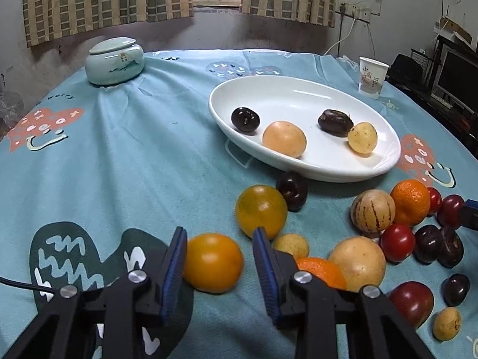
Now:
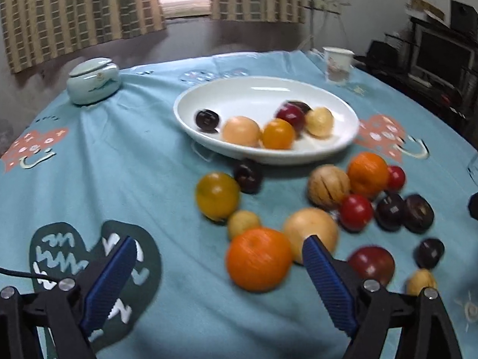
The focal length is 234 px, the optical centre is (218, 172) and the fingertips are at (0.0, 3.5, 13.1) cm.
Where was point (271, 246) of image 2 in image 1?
[328, 280]
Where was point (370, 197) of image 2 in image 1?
[411, 227]
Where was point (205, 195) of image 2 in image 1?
[250, 211]
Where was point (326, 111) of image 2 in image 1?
[371, 127]
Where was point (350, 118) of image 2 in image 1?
[392, 138]
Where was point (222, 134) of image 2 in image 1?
[263, 138]
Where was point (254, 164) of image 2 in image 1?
[300, 178]
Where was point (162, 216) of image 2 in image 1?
[192, 228]
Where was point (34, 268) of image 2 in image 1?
[35, 277]
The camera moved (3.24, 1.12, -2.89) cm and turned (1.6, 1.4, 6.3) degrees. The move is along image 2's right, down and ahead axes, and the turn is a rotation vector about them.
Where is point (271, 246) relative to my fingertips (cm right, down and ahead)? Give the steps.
Same point in image 1: (328, 280)
Lens distortion: too large to triangulate
Depth by eye ≈ 14.1 cm
Right of the camera ≈ 3.4 cm
Down from the camera ≈ 4.7 cm
Offset = (right, down, depth) - fingertips = (3.4, 4.7, 14.1) - (0.0, 3.5, 13.1) = (3.4, 1.2, 1.0) cm
Would closing now pinch that exact spot? maybe
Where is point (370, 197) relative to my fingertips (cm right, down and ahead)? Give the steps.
Same point in image 1: (411, 227)
Lens distortion: too large to triangulate
Depth by eye ≈ 19.5 cm
Right of the camera ≈ 15.1 cm
Down from the camera ≈ 2.4 cm
Offset = (right, down, depth) - fingertips = (15.1, 2.4, 19.5) - (0.0, 3.5, 13.1) = (15.1, -1.1, 6.4) cm
Would closing now pinch that exact spot? no
